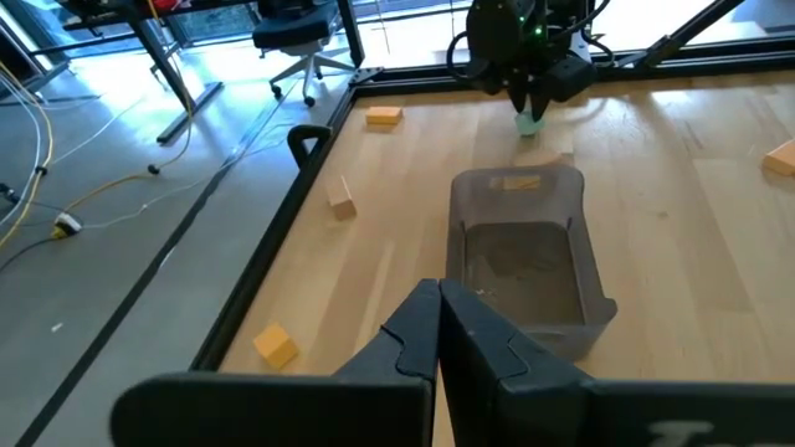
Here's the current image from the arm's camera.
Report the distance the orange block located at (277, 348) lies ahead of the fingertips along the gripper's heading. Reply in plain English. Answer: The remaining forward travel before the fingers are even with the orange block located at (277, 348) is 25.2 cm.
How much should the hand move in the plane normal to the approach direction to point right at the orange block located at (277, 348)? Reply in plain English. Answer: To line the gripper up with the orange block located at (277, 348) in its own frame, it should move 13.9 cm left and 20.4 cm down.
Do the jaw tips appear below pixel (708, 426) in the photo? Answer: No.
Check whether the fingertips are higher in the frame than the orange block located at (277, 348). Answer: Yes.
